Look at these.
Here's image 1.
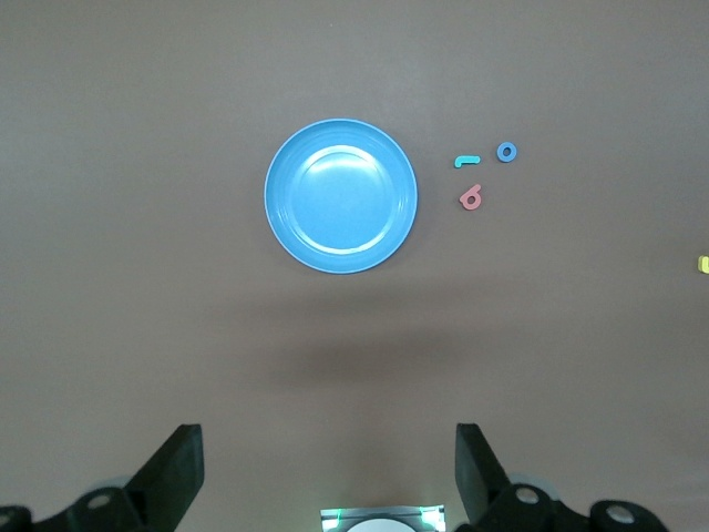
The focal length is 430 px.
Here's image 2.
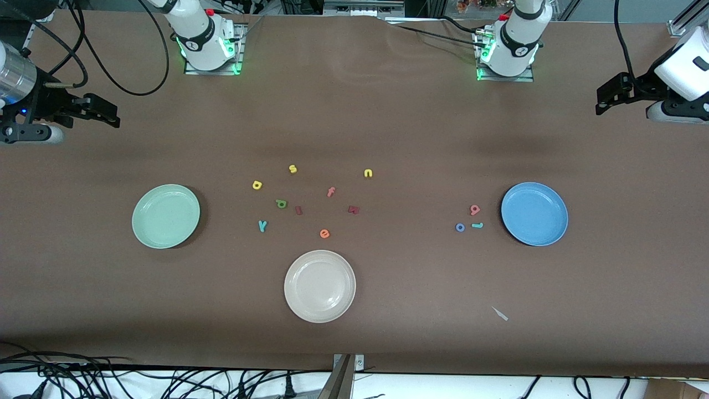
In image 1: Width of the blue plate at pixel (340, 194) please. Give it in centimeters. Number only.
19.9
